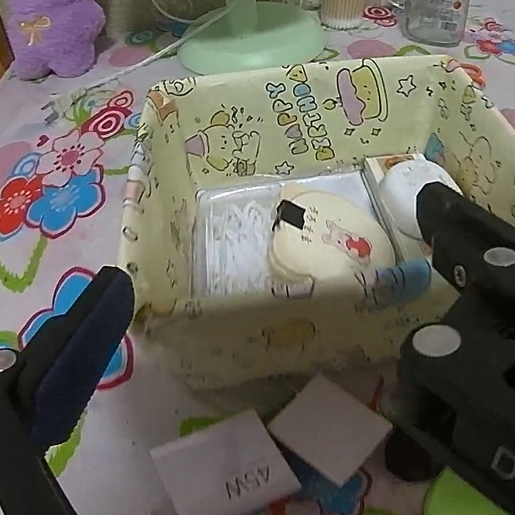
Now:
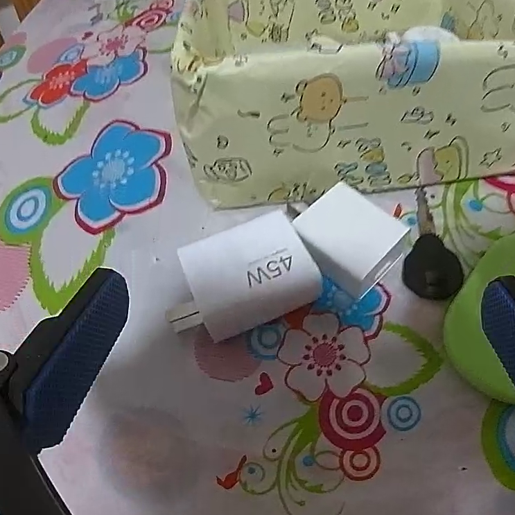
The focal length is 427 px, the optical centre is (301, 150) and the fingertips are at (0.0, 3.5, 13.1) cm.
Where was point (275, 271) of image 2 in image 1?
[253, 482]
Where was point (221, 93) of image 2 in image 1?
[177, 337]
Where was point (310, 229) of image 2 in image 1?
[287, 435]
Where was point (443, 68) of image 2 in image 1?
[435, 287]
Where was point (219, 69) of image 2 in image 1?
[171, 321]
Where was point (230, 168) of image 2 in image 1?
[198, 377]
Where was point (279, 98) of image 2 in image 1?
[244, 340]
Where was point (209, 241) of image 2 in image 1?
[183, 445]
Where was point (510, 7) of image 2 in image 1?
[511, 153]
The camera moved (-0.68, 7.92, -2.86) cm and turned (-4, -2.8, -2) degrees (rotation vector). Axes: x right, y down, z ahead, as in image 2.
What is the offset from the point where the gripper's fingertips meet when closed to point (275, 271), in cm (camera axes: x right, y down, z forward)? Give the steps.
Match in image 1: (253, 482)
Lens distortion: too large to triangulate
Estimated depth ≈ 18.1 cm
Right of the camera ≈ -1.2 cm
Down from the camera ≈ 5.3 cm
From the fingertips = (right, down, depth) − fingertips = (-1.2, 5.3, 18.1) − (0.0, 3.5, 13.1) = (-1.2, 1.8, 5.0) cm
If I closed now, would that point be between the fingertips? no
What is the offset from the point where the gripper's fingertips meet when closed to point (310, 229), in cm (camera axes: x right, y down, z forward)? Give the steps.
Match in image 1: (287, 435)
Lens distortion: too large to triangulate
Estimated depth ≈ 20.1 cm
Right of the camera = (x − centre x) × depth / focal length = (310 − 301) × 20.1 / 427 = 0.4 cm
Down from the camera = (y − centre y) × depth / focal length = (229 − 150) × 20.1 / 427 = 3.7 cm
From the fingertips = (right, down, depth) − fingertips = (0.4, 3.7, 20.1) − (0.0, 3.5, 13.1) = (0.4, 0.2, 7.0) cm
If I closed now, would that point be between the fingertips? no
